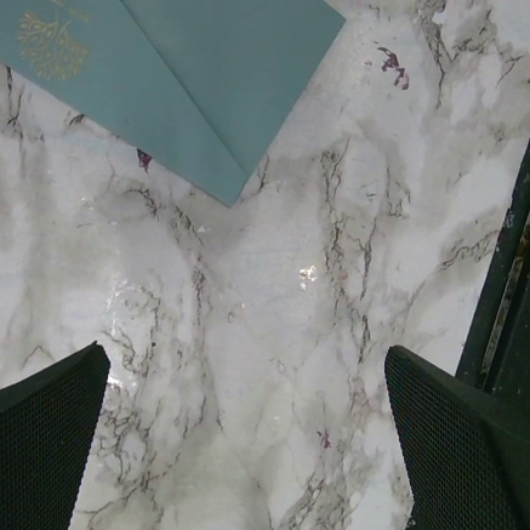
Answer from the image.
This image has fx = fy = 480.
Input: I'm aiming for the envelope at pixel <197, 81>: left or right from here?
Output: Hmm, left.
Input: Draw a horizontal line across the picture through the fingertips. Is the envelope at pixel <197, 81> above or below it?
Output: In the picture, the envelope at pixel <197, 81> is above the fingertips.
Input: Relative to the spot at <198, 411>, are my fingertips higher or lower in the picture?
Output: In the picture, the fingertips appear higher than the spot at <198, 411>.
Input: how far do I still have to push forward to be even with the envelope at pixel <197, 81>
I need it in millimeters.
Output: About 150 millimeters, forward only.
